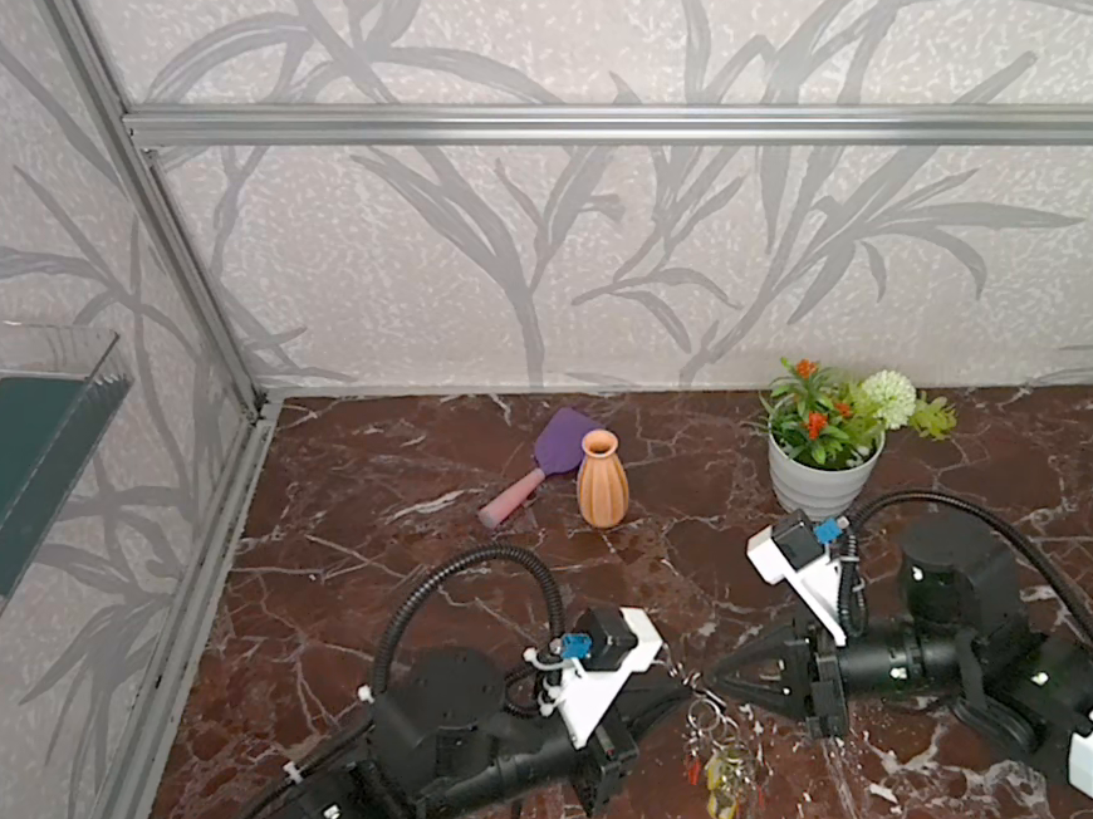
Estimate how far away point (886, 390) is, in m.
1.01
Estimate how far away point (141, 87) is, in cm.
94.1
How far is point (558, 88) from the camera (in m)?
0.95
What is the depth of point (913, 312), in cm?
118.6
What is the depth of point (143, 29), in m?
0.90
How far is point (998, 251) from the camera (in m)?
1.11
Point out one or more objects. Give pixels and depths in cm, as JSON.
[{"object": "white pot artificial plant", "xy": [824, 433], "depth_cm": 98.9}, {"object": "orange ribbed vase", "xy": [603, 491], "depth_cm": 103.4}]
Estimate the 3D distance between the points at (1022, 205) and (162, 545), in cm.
106.9
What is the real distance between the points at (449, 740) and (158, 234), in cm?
79.5
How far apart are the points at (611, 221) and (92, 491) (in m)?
0.63
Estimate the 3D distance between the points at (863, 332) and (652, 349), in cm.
27.7
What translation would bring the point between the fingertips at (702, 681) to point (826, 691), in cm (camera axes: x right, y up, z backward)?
7.9, 0.6, 5.9
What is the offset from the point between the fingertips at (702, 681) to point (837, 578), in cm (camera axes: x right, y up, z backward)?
9.1, 8.0, 3.9
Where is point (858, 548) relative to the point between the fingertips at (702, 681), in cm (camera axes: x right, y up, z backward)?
10.5, 10.1, 4.1
